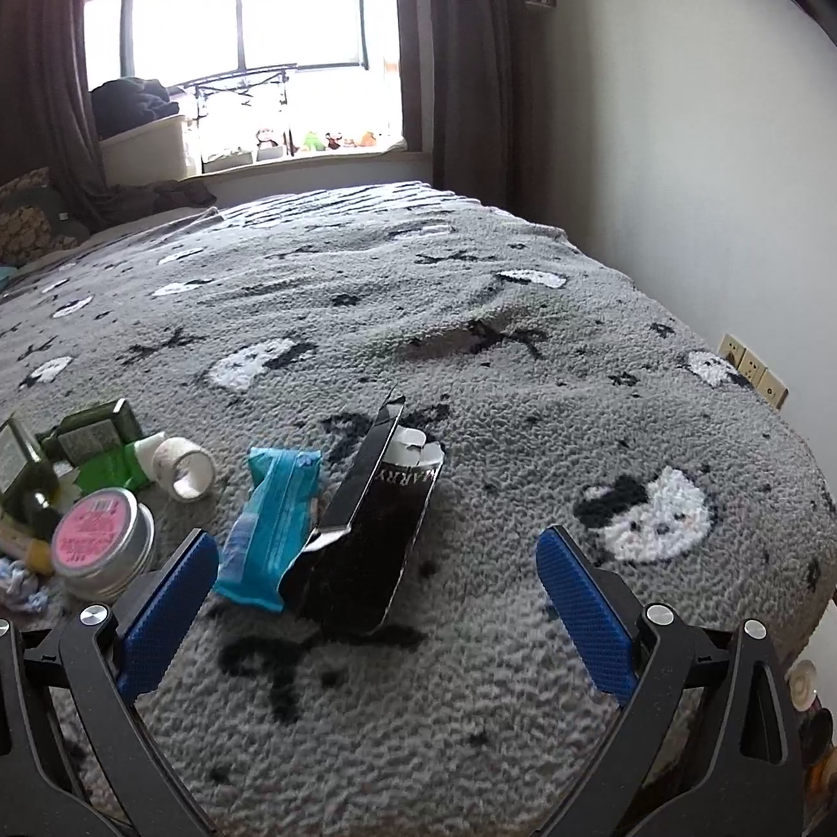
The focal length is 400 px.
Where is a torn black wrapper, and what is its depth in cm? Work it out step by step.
Position in the image: (375, 535)
Edges: (333, 497), (413, 544)
Size in the image = sqrt((413 - 333)^2 + (544 - 497)^2) = 93 px
Actual size: about 4.2 cm
Distance from the camera = focal length * actual size / size in the image = 400 * 4.2 / 93 = 18.1 cm
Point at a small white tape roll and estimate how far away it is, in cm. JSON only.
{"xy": [185, 470], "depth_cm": 21.0}
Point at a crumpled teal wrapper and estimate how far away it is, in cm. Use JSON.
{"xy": [272, 522], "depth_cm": 17.4}
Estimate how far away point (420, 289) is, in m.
0.420
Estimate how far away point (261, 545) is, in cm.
16.6
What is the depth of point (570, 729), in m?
0.109
